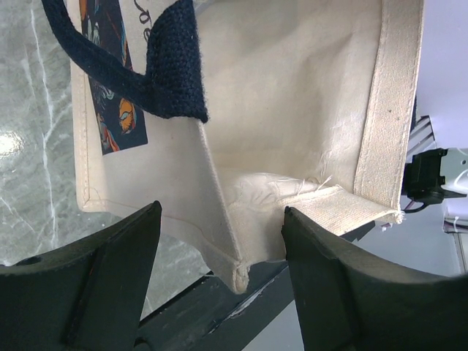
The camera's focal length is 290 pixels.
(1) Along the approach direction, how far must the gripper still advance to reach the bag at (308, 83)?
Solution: about 13.8 centimetres
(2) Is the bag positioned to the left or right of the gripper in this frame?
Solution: right
